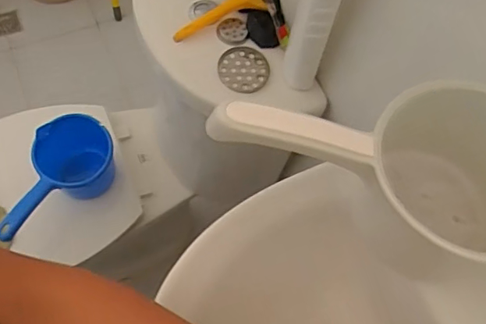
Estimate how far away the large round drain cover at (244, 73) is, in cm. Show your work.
Opposite edges: (217, 70), (270, 70)
Actual span ≈ 7.5 cm
Apparent span = 270 - 217 = 53 px
Focal length ≈ 490 px
Distance from the camera = focal length * actual span / apparent span = 490 * 7.5 / 53 = 69.3 cm
